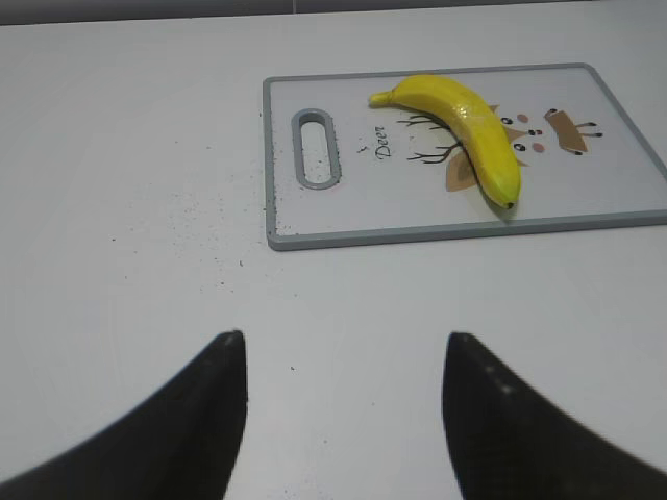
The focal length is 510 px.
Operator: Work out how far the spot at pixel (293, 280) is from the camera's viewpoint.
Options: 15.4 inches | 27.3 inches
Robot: 15.4 inches
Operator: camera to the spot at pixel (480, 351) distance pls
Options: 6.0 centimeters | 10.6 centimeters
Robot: 10.6 centimeters
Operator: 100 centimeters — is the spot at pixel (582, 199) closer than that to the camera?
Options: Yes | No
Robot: Yes
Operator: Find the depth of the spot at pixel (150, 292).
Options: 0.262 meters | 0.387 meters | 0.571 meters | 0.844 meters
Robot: 0.387 meters
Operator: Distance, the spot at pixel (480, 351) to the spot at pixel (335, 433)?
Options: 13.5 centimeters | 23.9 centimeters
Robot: 23.9 centimeters
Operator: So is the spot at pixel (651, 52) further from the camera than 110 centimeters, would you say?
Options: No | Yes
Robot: No
